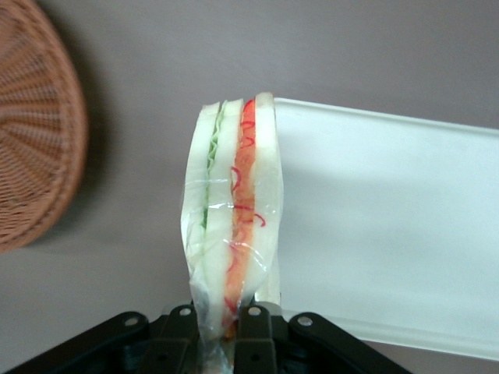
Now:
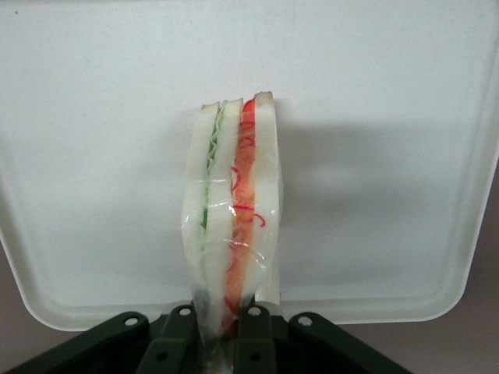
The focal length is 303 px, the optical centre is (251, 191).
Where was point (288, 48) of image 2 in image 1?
[457, 163]
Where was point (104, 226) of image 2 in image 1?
[295, 250]
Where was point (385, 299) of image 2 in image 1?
[476, 340]
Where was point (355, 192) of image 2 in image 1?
[475, 259]
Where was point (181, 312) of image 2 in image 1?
on the gripper
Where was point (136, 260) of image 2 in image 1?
[308, 278]
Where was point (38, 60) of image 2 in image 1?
[298, 140]
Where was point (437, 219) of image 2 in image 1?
out of view
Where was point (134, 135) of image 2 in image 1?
[341, 196]
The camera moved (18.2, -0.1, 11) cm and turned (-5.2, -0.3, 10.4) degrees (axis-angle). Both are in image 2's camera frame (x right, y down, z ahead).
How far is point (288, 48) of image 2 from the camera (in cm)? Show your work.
Same point in image 1: (457, 163)
Lens distortion: small
Without the rotation = (457, 163) rotated by (5.2, 0.3, -10.4) degrees = (452, 97)
Parallax in x = 452 - 288 = 164 px
Pixels from centre = 452 - 251 = 201 px
Depth = (focal length * move right - pixels from centre * move ahead) / parallax = (303 * 18.2 - 201 * 11) / 164 = (5514.6 - 2211) / 164 = 3303.6 / 164 = 20.1 cm
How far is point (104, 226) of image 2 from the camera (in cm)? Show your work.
Same point in image 1: (295, 250)
Lens distortion: small
Without the rotation = (295, 250) rotated by (5.2, 0.3, -10.4) degrees = (303, 213)
Parallax in x = 303 - 104 = 199 px
Pixels from centre = 303 - 251 = 52 px
Depth = (focal length * move right - pixels from centre * move ahead) / parallax = (303 * 18.2 - 52 * 11) / 199 = (5514.6 - 572) / 199 = 4942.6 / 199 = 24.8 cm
